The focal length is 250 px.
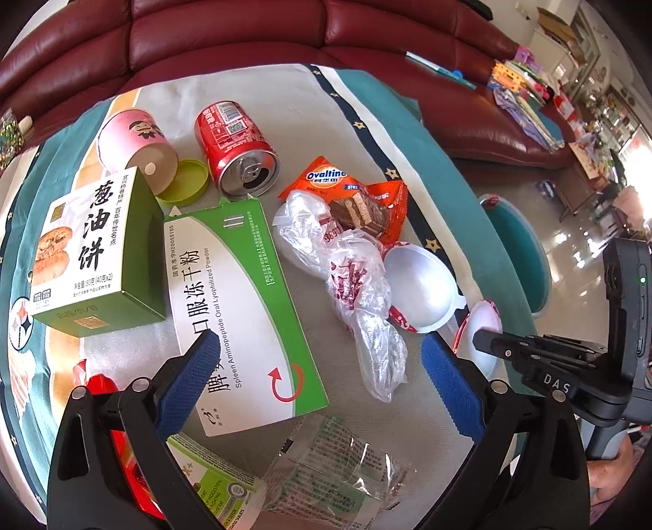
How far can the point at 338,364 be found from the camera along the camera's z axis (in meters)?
0.163

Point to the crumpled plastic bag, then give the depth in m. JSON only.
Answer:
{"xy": [358, 302], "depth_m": 0.154}

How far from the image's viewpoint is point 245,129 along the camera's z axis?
177 millimetres

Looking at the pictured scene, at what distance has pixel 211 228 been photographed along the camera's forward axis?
0.155m

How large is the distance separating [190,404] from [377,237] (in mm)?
162

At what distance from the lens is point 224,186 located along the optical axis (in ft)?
0.590

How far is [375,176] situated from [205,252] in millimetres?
184

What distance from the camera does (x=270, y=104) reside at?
28.1cm

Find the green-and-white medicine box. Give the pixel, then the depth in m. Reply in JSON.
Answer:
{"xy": [240, 310], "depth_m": 0.137}

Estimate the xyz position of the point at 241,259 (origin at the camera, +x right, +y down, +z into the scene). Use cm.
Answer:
(-4.8, -0.3, 15.0)

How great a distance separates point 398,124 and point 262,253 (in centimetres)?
28.5

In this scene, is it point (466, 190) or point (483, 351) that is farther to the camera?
point (466, 190)

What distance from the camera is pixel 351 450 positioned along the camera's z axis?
124mm

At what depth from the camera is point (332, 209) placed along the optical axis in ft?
0.624

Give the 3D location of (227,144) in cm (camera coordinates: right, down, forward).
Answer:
(-6.9, -9.3, 16.8)

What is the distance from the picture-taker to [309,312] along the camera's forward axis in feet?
0.579

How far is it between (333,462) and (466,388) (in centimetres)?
9.6

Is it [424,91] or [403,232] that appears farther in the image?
[424,91]

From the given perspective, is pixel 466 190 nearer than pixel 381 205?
No
